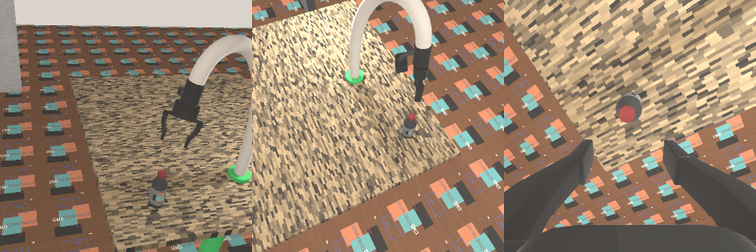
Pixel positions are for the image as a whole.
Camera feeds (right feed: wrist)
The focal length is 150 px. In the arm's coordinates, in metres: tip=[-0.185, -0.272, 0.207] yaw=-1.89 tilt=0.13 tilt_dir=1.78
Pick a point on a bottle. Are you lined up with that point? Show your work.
Bottle: at (628, 110)
Going straight down, the gripper lands at: (634, 115)
Gap right in the image: about -0.011 m
Gap up in the image: about 0.009 m
Image right, in the arm's axes = (cos(yaw), sin(yaw)) = (cos(-1.89), sin(-1.89)) = (-0.314, -0.949)
Image up, in the arm's axes = (-sin(yaw), cos(yaw)) = (0.949, -0.314)
Move = gap right * image right + gap up * image up = -0.011 * (-0.314, -0.949) + 0.009 * (0.949, -0.314) = (0.012, 0.008) m
Goal = tip + move = (-0.185, -0.272) + (0.012, 0.008) = (-0.173, -0.264) m
Distance to move = sqrt(0.012^2 + 0.008^2) = 0.014 m
Lined up (within 0.02 m)? 0.014 < 0.02, so yes
